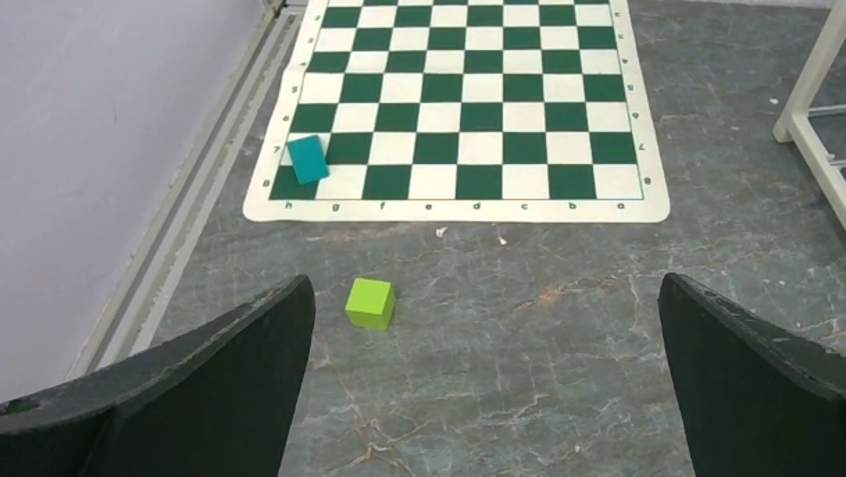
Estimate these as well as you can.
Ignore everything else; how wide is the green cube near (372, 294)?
About 3.0 centimetres
